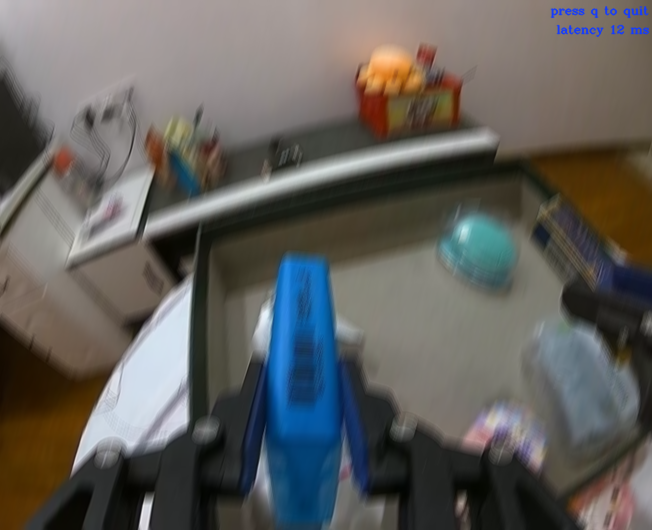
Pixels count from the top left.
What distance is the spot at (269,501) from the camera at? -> 11.8 centimeters
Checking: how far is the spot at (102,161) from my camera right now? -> 98.3 centimeters
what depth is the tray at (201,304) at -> 19.5 centimeters
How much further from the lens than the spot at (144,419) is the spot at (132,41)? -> 55.1 centimeters
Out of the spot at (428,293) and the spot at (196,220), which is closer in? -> the spot at (428,293)
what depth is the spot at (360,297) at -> 23.7 centimeters
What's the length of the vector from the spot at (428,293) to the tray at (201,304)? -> 15.6 centimeters
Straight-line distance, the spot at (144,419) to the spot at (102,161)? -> 117.1 centimeters
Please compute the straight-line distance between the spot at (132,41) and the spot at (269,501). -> 119.4 centimeters
